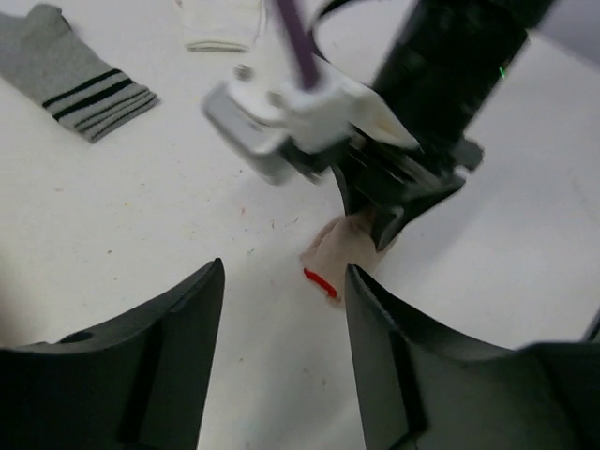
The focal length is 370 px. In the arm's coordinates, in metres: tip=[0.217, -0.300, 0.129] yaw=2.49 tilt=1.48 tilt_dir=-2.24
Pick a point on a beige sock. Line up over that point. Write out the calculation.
Beige sock: at (344, 243)
Going straight down, the gripper lands at: (267, 352)
Gap right in the image ≈ 0.047 m
Gap up in the image ≈ 0.062 m
Image right, in the arm's axes = (cos(yaw), sin(yaw)) = (cos(2.49), sin(2.49)) = (-0.795, 0.606)
Image up, in the arm's axes = (-sin(yaw), cos(yaw)) = (-0.606, -0.795)
Move = gap right × image right + gap up × image up = 0.047 × (-0.795, 0.606) + 0.062 × (-0.606, -0.795) = (-0.075, -0.021) m
Goal = tip + move = (0.217, -0.300) + (-0.075, -0.021) = (0.142, -0.321) m
Length of the move = √((-0.075)² + (-0.021)²) = 0.078 m
Already lined up (within 0.02 m)? 0.078 ≥ 0.02, so no
